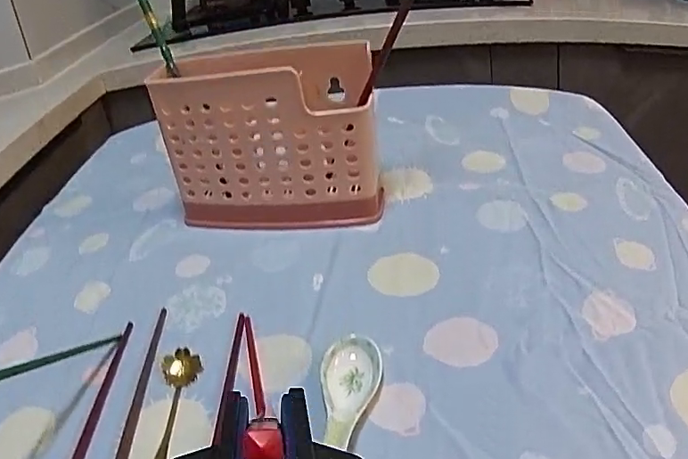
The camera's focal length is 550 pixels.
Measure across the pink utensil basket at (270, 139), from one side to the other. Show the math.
True size ~ 16.0 cm
Edge pixels: (256, 50), (272, 228)
Size in pixels = sqrt((272 - 256)**2 + (228 - 50)**2) = 179 px
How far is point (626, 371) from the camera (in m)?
0.29
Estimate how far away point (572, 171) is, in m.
0.48
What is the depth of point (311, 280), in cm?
42.1
